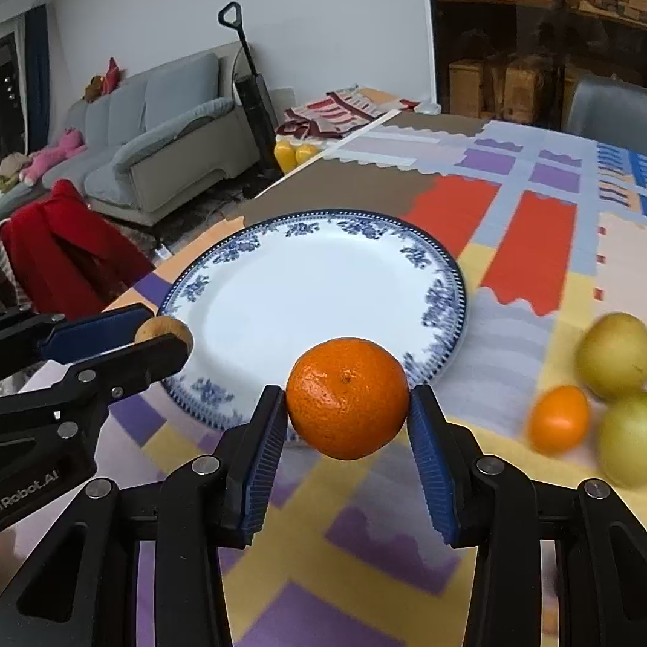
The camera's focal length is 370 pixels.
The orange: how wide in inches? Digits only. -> 1.5
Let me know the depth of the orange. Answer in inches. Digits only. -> 4.1
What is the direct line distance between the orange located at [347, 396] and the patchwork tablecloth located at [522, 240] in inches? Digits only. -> 9.7
